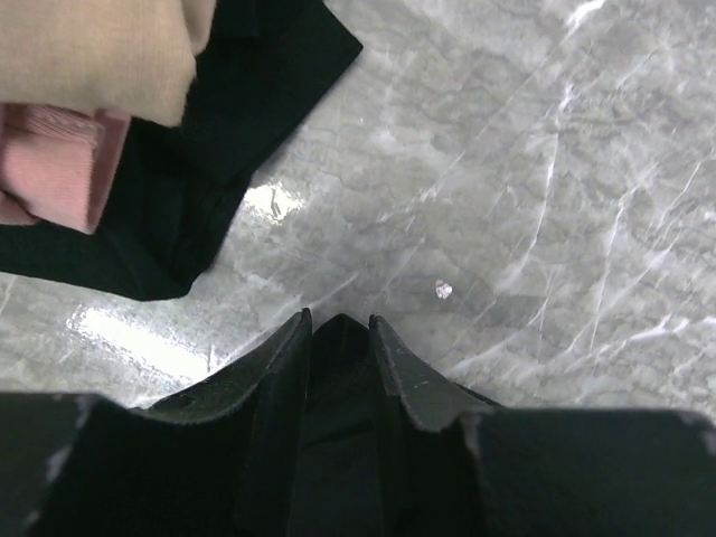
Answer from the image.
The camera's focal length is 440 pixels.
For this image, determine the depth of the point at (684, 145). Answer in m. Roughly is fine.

0.18 m

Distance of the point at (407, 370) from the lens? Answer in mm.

94 mm

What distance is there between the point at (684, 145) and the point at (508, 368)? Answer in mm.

115 mm

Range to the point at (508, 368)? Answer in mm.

173 mm

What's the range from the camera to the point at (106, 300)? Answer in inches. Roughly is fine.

6 in

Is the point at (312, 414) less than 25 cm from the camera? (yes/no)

yes

